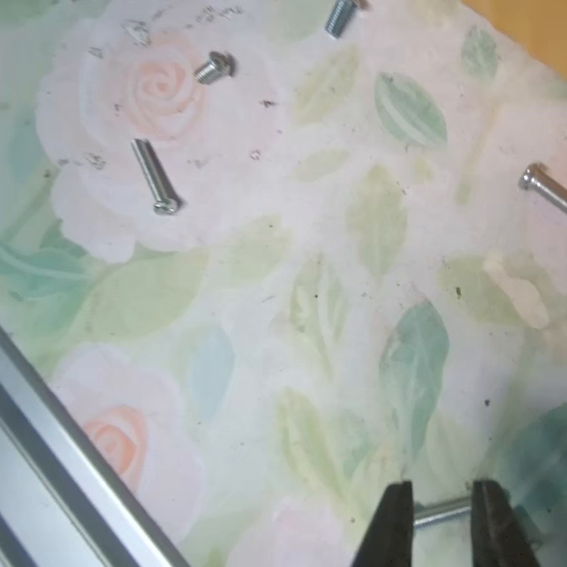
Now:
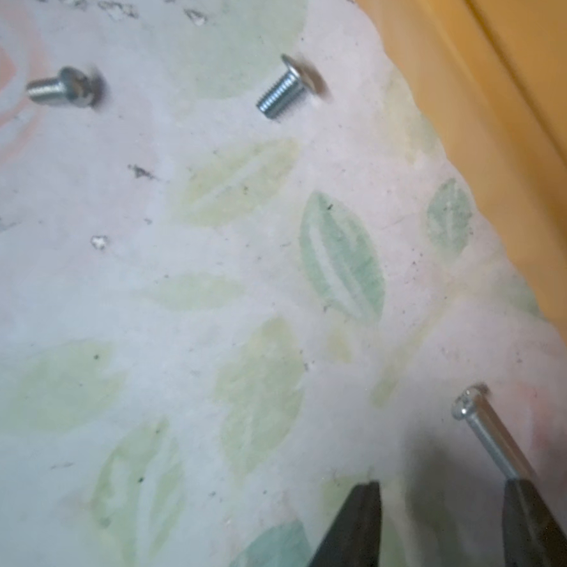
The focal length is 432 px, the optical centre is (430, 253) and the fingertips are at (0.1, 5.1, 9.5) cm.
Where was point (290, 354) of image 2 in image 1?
[390, 186]
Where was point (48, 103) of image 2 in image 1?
[207, 82]
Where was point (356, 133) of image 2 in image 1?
[396, 23]
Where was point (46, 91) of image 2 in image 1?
[205, 72]
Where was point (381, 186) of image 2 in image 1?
[423, 51]
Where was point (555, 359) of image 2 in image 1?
out of view
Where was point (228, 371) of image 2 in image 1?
[352, 210]
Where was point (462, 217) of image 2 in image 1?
[489, 49]
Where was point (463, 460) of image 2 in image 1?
[540, 225]
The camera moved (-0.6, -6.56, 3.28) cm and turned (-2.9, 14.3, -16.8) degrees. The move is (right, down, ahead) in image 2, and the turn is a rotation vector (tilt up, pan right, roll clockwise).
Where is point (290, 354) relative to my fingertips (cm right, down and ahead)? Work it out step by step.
Match in image 1: (390, 186)
Lens distortion: small
Corrected for the turn = (390, 186) rotated by (2.9, -14.3, 16.8) degrees = (303, 134)
Disparity in y = 134 - 354 = -220 px
Pixels from centre = 134 - 253 = -119 px
Depth = (focal length · move down - pixels from centre · move ahead) / disparity = (432 · (-6.56) - (-119) · 3.28) / (-220) = (-2833.92 - (-390.32)) / (-220) = -2443.6 / (-220) = 11.1 cm
Right of the camera ≈ -3.6 cm
Down from the camera ≈ 2.4 cm
From the fingertips = (right, down, depth) - fingertips = (-3.6, 2.4, 11.1) - (0.1, 5.1, 9.5) = (-3.7, -2.7, 1.6) cm
Between the fingers? no
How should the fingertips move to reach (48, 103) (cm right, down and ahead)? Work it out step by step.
Match in image 1: (207, 82)
Lens distortion: small
Corrected for the turn = (207, 82) rotated by (2.9, -14.3, 16.8) degrees = (120, -62)
Disparity in y = -62 - 103 = -165 px
Pixels from centre = -62 - 253 = -315 px
Depth = (focal length · move down - pixels from centre · move ahead) / disparity = (432 · (-6.56) - (-315) · 3.28) / (-165) = (-2833.92 - (-1033.2)) / (-165) = -1800.72 / (-165) = 10.9 cm
Right of the camera ≈ -9.7 cm
Down from the camera ≈ -3.6 cm
From the fingertips = (right, down, depth) - fingertips = (-9.7, -3.6, 10.9) - (0.1, 5.1, 9.5) = (-9.8, -8.7, 1.4) cm
Between the fingers? no
